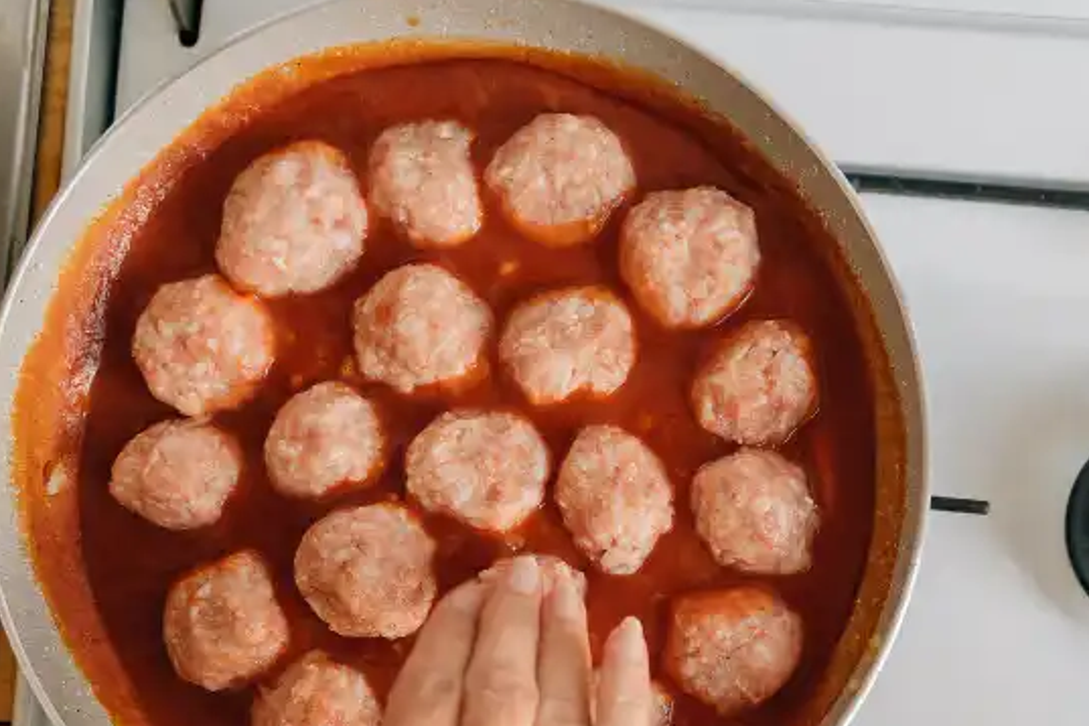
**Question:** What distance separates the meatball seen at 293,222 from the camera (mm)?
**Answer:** 642

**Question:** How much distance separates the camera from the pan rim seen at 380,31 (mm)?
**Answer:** 644

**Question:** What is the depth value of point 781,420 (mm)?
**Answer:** 647

